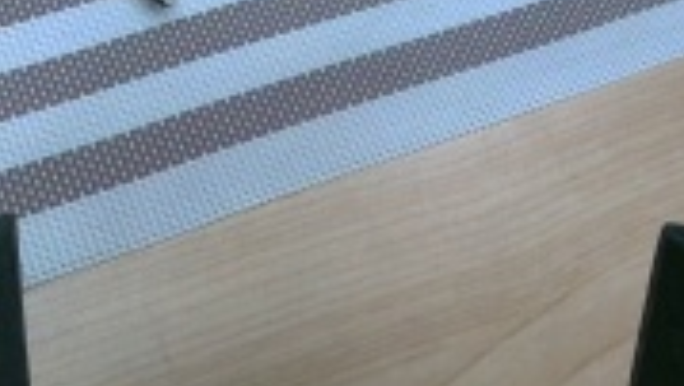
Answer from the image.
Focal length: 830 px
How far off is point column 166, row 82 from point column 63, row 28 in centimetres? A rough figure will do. ~3 centimetres
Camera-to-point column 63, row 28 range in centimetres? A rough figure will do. Its depth is about 18 centimetres.
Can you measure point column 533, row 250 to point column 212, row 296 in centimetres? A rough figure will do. 7 centimetres or so.
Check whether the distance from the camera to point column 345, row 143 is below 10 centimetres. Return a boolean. False
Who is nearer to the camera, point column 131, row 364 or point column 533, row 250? Point column 131, row 364 is the nearer one.
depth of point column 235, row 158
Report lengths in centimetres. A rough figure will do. Point column 235, row 158 sits about 18 centimetres away.
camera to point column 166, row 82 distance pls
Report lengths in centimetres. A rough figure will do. Its depth is about 18 centimetres.
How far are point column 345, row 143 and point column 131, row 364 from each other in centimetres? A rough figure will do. It comes to 7 centimetres.
